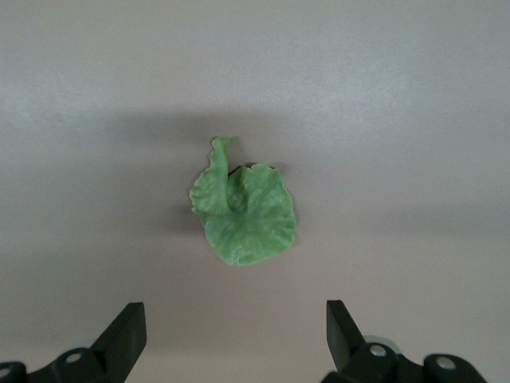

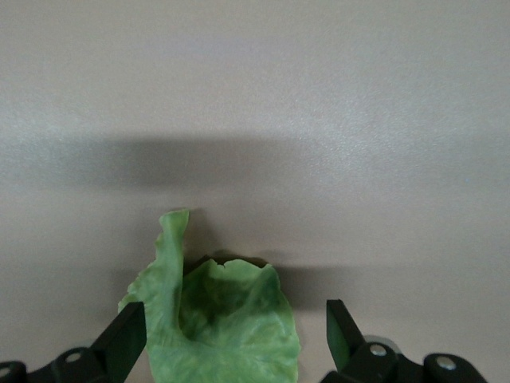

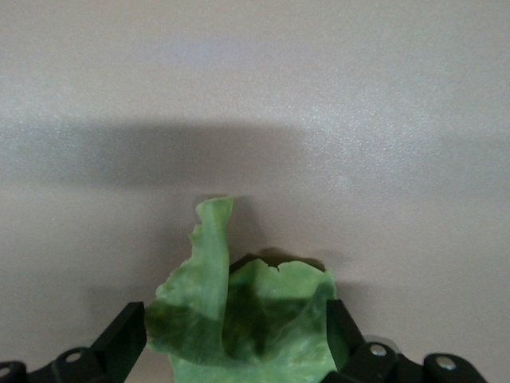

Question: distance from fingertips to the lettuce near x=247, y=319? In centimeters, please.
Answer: about 2.2 cm

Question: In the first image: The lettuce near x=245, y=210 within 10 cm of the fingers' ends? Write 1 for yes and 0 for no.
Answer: 0

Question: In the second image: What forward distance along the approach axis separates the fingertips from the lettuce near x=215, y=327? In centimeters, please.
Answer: about 1.4 cm

